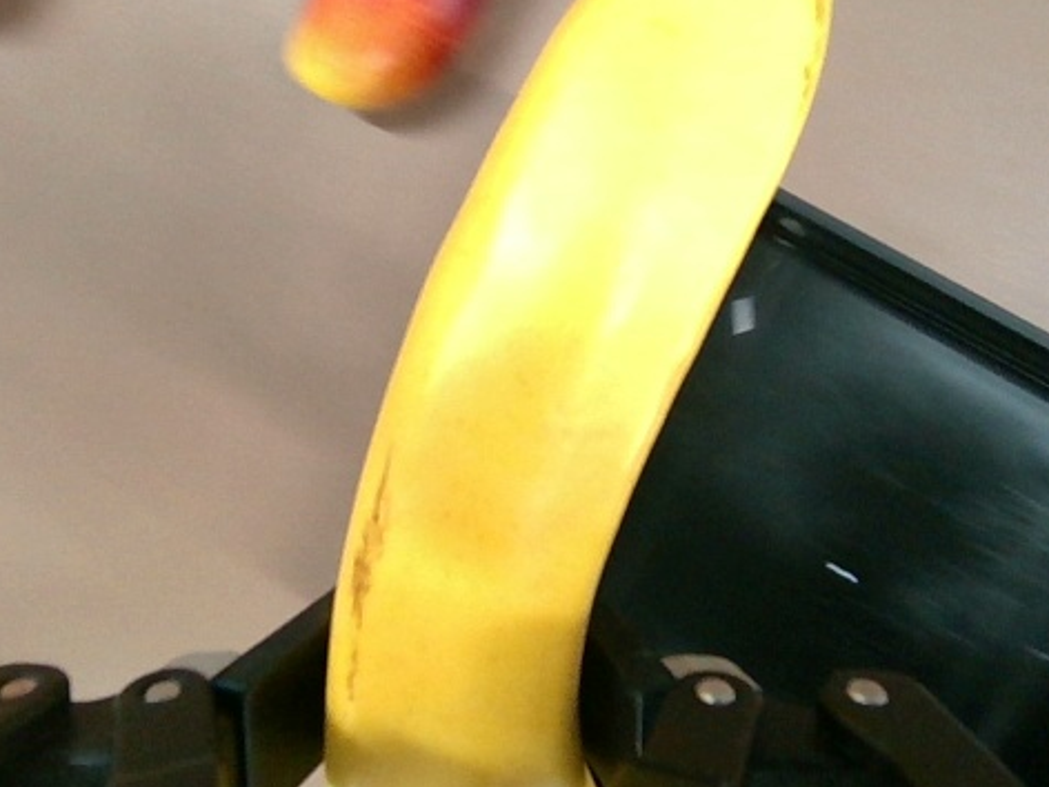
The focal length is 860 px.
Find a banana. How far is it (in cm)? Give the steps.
Location: (630, 178)
Endpoints: (413, 313), (675, 392)
Size in the image = √((675 − 413)² + (392 − 313)²) = 274 px
Actual size ≈ 3.4 cm
Depth = focal length × actual size / size in the image = 860 × 3.4 / 274 = 10.7 cm
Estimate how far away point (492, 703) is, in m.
0.112
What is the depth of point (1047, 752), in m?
0.346
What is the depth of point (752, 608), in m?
0.364
